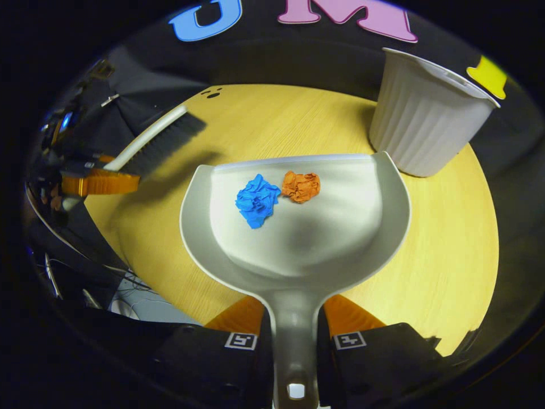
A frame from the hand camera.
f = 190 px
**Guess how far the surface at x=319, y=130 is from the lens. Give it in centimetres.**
about 30.2 centimetres

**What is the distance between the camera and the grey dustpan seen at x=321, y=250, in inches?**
about 5.8 inches

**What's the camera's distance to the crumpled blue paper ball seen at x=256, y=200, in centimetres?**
about 17.7 centimetres

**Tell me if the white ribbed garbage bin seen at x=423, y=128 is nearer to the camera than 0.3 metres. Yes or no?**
yes

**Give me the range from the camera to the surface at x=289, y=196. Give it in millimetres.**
about 175 millimetres

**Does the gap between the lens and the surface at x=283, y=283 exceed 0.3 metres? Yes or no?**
no

